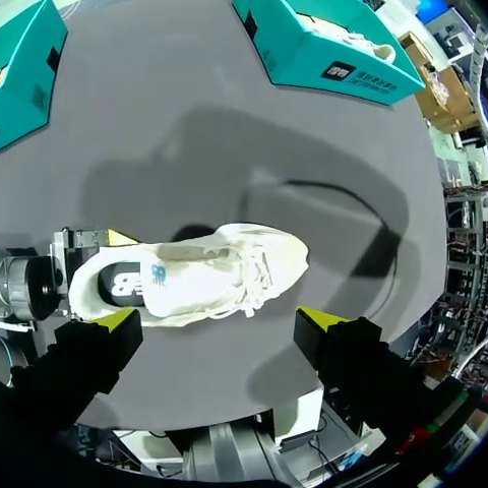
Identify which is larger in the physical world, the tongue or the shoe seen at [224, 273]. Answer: The shoe
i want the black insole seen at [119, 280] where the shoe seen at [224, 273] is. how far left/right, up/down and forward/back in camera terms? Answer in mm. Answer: Right by 126 mm; up by 16 mm; back by 25 mm
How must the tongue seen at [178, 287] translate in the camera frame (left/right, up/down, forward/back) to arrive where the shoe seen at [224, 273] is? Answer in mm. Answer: Right by 44 mm; up by 11 mm; forward by 15 mm
